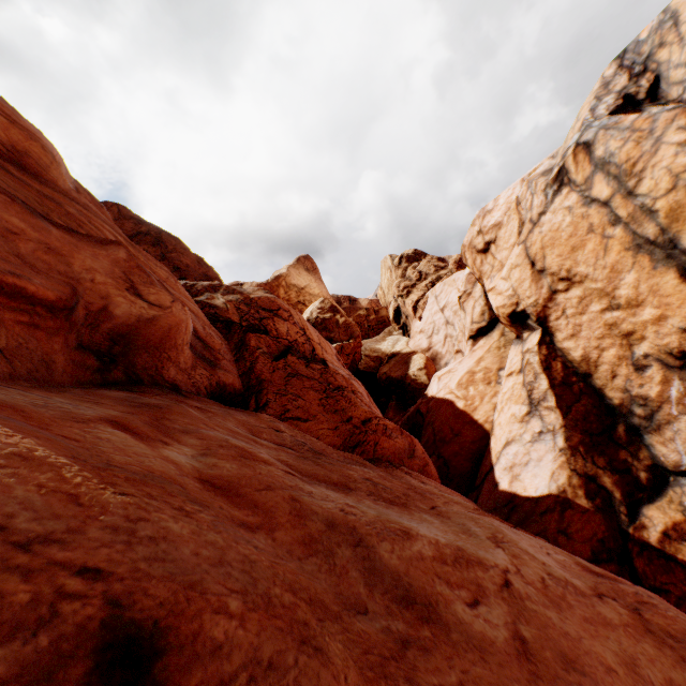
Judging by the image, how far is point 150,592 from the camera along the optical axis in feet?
6.74

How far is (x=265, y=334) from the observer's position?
63.5 ft

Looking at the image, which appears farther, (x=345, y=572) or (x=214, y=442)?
(x=214, y=442)

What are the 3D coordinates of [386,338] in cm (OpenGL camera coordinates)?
(630, 70, -4975)

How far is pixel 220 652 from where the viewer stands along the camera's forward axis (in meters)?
2.13

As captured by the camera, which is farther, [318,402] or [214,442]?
[318,402]

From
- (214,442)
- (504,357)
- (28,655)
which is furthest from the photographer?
(504,357)

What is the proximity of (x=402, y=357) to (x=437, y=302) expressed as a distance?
316 inches

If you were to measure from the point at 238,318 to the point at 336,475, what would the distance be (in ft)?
47.0

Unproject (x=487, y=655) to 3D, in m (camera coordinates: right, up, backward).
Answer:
(1.34, -2.90, -3.18)

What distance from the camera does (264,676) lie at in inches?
84.3

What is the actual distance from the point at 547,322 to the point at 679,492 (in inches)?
304

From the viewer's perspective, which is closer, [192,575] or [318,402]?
[192,575]

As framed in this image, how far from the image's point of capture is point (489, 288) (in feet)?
64.3

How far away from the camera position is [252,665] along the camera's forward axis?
7.07ft

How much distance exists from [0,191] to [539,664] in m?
13.3

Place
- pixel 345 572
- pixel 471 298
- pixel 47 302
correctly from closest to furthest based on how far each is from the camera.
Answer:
pixel 345 572
pixel 47 302
pixel 471 298

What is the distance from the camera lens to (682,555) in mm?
11016

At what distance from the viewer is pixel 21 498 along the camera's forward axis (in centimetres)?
207

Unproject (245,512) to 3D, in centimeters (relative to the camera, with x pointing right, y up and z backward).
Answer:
(-104, -181, -366)

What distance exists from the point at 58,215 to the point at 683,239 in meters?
20.5

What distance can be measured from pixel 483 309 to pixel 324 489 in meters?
20.8

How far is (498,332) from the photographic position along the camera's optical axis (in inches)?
864
